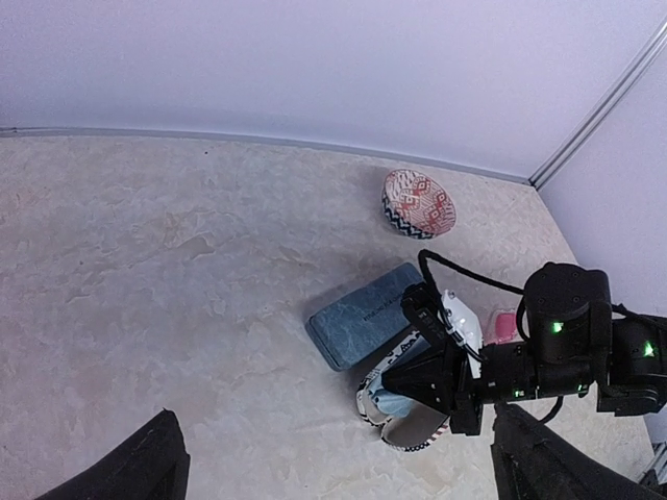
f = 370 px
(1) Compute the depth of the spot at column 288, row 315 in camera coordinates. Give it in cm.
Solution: 39.7
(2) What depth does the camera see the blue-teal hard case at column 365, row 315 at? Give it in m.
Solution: 0.392
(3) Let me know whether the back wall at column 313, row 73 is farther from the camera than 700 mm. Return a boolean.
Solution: false
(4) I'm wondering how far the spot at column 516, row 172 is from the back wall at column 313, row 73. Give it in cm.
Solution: 59.5
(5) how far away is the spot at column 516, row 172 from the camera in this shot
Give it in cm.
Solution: 83.0
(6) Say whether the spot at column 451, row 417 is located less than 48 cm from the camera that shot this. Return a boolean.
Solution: true
